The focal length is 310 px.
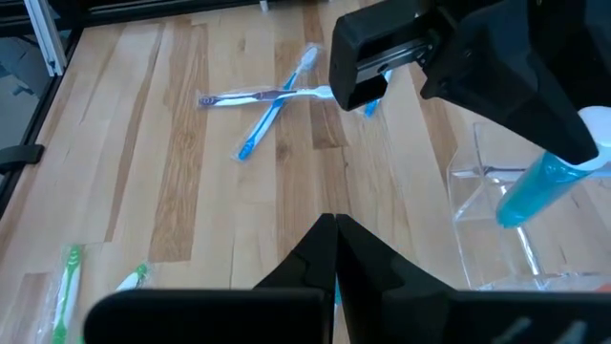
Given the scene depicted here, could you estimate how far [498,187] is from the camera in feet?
1.020

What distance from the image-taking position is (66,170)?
14.75 inches

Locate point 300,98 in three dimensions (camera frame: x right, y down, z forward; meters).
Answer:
(-0.007, -0.094, 0.390)

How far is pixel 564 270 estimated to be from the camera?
10.61 inches

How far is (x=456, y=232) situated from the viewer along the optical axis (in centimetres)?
29.4

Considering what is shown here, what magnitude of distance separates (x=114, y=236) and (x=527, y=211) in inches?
14.51

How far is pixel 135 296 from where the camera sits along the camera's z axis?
0.035m

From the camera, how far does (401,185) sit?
322 millimetres

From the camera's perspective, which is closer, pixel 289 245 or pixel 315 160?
pixel 289 245

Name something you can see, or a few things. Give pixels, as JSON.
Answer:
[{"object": "clear holder", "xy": [494, 226]}]

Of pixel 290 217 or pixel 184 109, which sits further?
pixel 184 109

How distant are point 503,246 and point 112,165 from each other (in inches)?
17.03

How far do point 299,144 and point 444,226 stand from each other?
176 mm

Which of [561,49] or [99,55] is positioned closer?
[561,49]

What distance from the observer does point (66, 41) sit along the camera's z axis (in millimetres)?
492

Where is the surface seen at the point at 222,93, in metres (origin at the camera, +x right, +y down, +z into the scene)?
(-0.109, -0.106, 0.408)

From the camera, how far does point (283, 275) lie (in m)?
0.063

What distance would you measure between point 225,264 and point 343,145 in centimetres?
17.8
